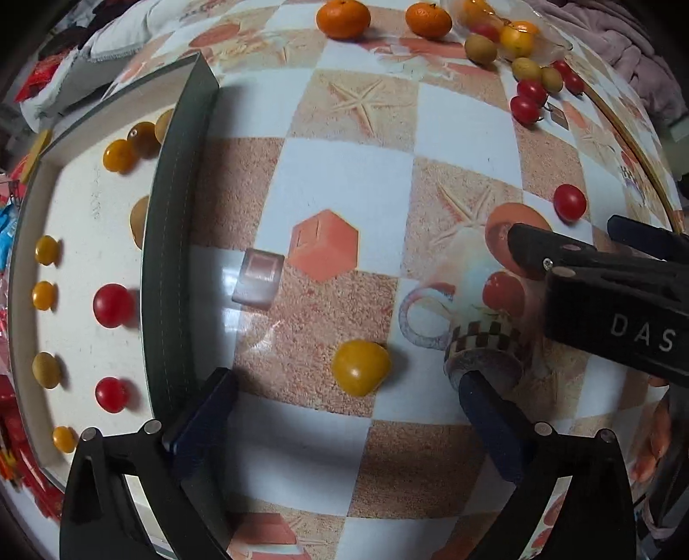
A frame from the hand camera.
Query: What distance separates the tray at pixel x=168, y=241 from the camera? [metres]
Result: around 0.095 metres
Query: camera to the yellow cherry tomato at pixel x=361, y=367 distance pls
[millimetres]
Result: around 94 millimetres
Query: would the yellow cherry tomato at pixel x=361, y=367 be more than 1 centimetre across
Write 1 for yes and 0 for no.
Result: 1
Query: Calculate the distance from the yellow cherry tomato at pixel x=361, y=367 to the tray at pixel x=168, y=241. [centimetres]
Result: around 9.6 centimetres
